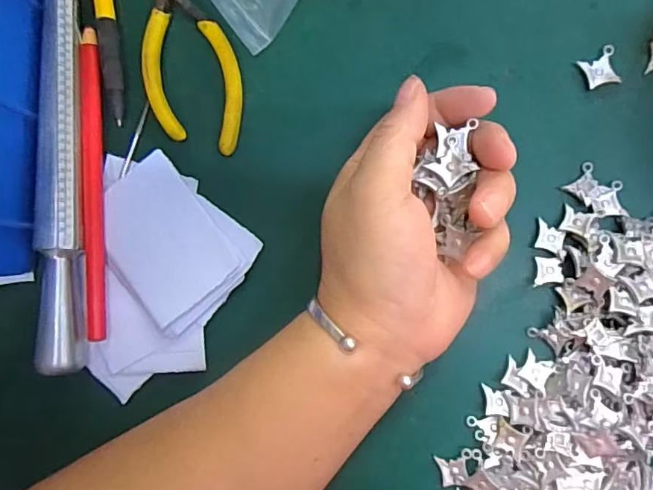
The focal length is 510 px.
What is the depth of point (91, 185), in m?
0.251
